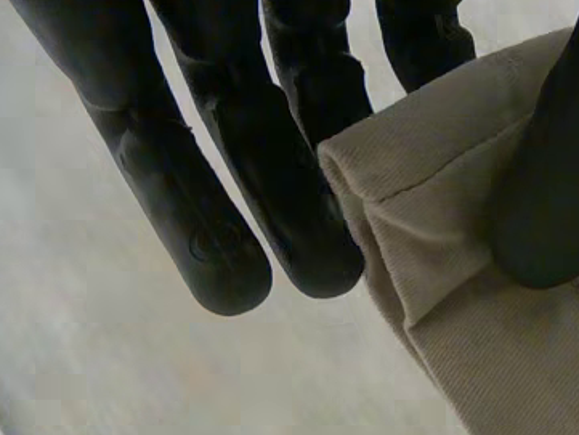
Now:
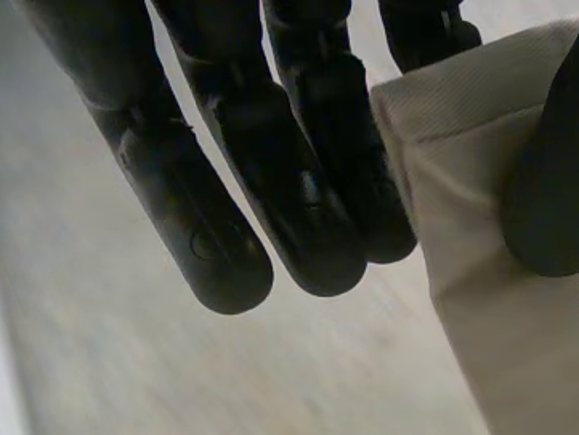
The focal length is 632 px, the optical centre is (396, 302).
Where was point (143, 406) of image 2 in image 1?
[29, 243]
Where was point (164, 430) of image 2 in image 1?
[54, 264]
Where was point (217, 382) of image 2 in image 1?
[100, 219]
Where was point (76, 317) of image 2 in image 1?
out of view
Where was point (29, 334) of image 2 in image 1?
out of view
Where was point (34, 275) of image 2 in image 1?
out of view
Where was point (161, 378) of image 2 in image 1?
[43, 216]
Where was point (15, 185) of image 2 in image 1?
out of view
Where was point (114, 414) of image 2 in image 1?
[1, 251]
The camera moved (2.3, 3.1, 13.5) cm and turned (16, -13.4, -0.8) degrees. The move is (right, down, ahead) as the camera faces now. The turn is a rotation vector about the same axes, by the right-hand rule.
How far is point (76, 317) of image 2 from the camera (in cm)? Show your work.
In image 1: out of view, so can't triangulate
Depth by eye ≈ 76.3 cm
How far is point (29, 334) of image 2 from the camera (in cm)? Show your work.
In image 1: out of view, so can't triangulate
Depth by eye ≈ 76.4 cm
